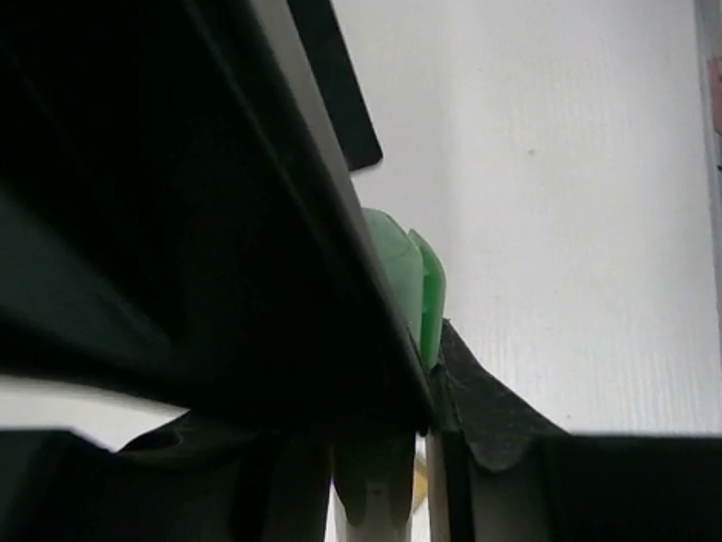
The distance from the camera to the point at (401, 425) comes out to 8.5 cm.
Checking the point at (83, 256) against the point at (10, 535), the one with less depth is the point at (10, 535).
As far as I can tell, the point at (708, 368) is 29.7 cm from the camera.
The point at (553, 97) has a depth from the camera of 34.1 cm.
The distance from the camera to the point at (615, 16) comes out to 32.6 cm.
Measured point to point, the point at (10, 535) and the point at (83, 256) are 3.1 cm apart.
